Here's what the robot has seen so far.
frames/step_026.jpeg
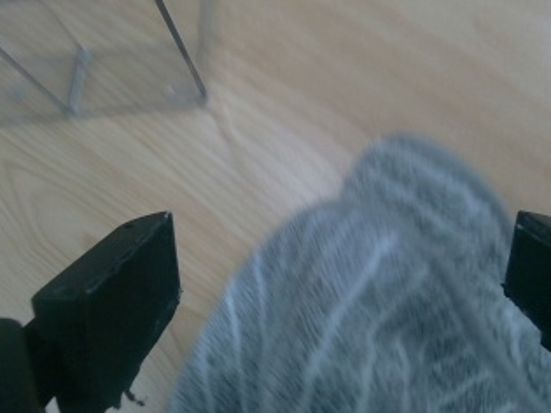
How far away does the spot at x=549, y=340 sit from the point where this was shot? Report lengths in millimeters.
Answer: about 76 millimetres
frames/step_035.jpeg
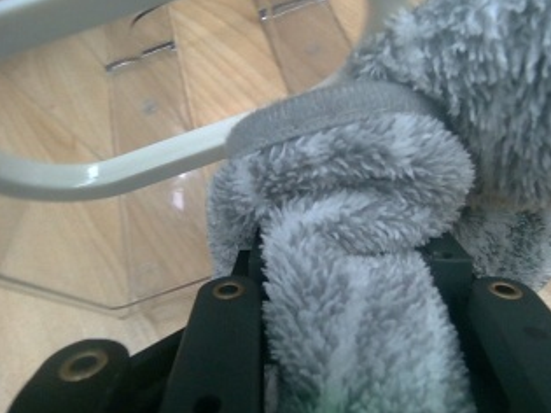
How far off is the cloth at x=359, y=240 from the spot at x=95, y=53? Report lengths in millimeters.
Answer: about 252 millimetres
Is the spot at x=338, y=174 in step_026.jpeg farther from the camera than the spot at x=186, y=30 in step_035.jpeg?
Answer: no
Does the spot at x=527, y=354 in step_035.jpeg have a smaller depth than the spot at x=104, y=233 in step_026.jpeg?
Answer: yes
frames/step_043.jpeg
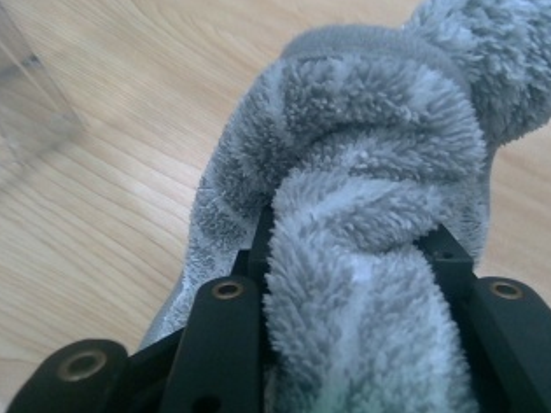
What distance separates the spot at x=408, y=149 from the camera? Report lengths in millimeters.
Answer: about 76 millimetres
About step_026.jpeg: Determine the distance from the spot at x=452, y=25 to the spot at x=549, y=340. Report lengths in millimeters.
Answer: about 200 millimetres
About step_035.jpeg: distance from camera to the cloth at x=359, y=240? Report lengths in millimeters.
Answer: about 74 millimetres
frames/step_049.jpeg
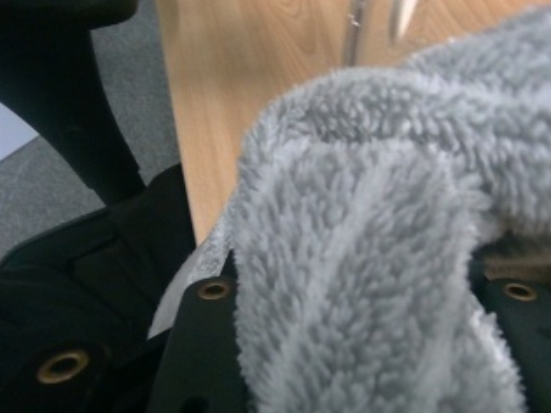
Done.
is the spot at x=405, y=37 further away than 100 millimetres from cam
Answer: yes
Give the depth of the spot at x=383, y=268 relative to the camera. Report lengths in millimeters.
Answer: about 60 millimetres
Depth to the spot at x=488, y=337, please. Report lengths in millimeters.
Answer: about 61 millimetres
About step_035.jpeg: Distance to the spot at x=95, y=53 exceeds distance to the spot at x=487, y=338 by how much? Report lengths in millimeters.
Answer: about 199 millimetres
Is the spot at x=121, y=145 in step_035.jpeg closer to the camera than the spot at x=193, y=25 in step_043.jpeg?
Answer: yes
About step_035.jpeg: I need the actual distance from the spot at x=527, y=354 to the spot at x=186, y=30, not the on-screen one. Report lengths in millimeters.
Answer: about 256 millimetres
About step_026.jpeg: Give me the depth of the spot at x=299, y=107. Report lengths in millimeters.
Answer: about 209 millimetres
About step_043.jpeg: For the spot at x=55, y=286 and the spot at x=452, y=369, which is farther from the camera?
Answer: the spot at x=55, y=286
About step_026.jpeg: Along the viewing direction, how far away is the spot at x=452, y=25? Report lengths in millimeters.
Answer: about 215 millimetres
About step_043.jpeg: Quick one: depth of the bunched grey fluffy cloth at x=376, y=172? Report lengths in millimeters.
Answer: about 77 millimetres
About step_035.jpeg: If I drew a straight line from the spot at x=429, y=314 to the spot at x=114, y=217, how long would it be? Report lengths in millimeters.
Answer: about 174 millimetres
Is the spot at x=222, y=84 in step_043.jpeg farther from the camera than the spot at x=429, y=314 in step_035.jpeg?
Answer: yes
